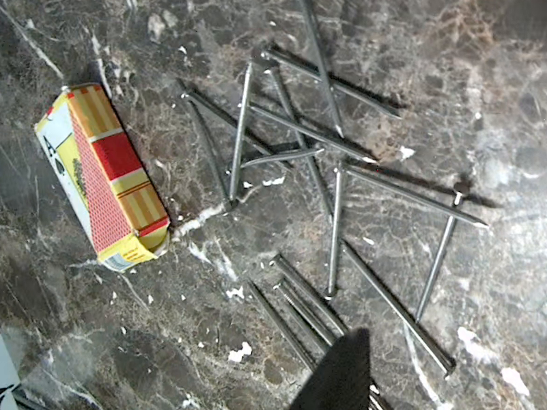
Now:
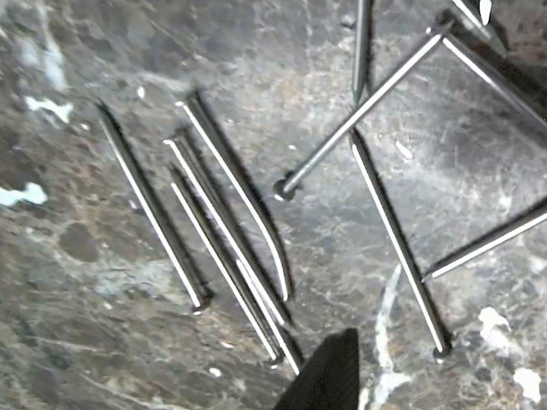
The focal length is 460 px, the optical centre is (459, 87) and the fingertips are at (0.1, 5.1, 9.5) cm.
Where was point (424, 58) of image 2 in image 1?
[348, 184]
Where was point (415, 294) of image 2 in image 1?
[417, 334]
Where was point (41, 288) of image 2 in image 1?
out of view
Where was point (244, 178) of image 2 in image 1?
[316, 294]
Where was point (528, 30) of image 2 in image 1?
[380, 145]
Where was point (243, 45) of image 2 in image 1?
[285, 218]
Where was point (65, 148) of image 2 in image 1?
[248, 313]
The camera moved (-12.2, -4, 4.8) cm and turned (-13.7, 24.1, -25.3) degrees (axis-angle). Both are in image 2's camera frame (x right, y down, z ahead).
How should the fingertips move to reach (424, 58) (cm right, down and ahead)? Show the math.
Same point in image 1: (348, 184)
Lens distortion: small
Without the rotation = (348, 184) rotated by (13.7, -24.1, 25.3) degrees = (98, -35)
Parallax in x = 98 - 424 = -326 px
Pixels from centre = 98 - 459 = -361 px
Depth = (focal length * move right - pixels from centre * move ahead) / parallax = (460 * (-12.2) - (-361) * 4.8) / (-326) = (-5612 - (-1732.8)) / (-326) = -3879.2 / (-326) = 11.9 cm
Right of the camera = (x - centre x) * depth / focal length = (424 - 459) * 11.9 / 460 = -0.9 cm
Down from the camera = (y - centre y) * depth / focal length = (58 - 87) * 11.9 / 460 = -0.8 cm
From the fingertips = (right, down, depth) - fingertips = (-0.9, -0.8, 11.9) - (0.1, 5.1, 9.5) = (-1.0, -5.9, 2.4) cm
Between the fingers? no
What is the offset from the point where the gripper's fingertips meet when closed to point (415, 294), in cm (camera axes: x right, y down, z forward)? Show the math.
Same point in image 1: (417, 334)
Lens distortion: small
Without the rotation = (417, 334) rotated by (13.7, -24.1, 25.3) degrees = (127, 150)
Parallax in x = 127 - 415 = -288 px
Pixels from centre = 127 - 459 = -332 px
Depth = (focal length * move right - pixels from centre * move ahead) / parallax = (460 * (-12.2) - (-332) * 4.8) / (-288) = (-5612 - (-1593.6)) / (-288) = -4018.4 / (-288) = 14.0 cm
Right of the camera ~ -1.3 cm
Down from the camera ~ 5.8 cm
From the fingertips = (right, down, depth) - fingertips = (-1.3, 5.8, 14.0) - (0.1, 5.1, 9.5) = (-1.4, 0.7, 4.5) cm
Between the fingers? no
